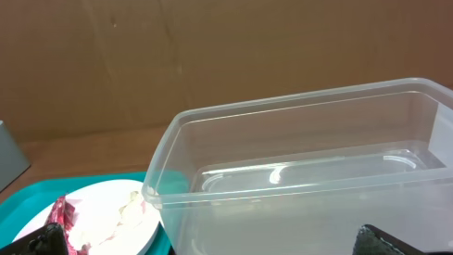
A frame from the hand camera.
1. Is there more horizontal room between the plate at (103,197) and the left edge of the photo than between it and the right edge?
no
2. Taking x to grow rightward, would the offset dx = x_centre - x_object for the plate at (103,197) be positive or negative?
positive
